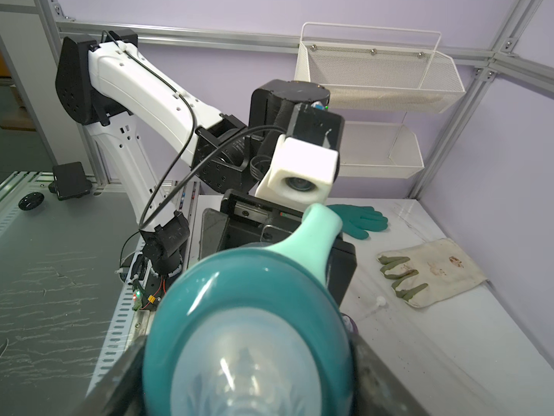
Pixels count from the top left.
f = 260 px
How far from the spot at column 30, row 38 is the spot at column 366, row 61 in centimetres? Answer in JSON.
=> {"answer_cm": 81.2}
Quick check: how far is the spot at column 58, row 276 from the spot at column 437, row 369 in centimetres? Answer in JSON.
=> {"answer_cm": 77.9}
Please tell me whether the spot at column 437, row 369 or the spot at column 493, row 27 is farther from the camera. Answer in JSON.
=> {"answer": "spot at column 493, row 27"}
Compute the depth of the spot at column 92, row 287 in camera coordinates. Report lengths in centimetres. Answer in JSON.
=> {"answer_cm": 50.5}
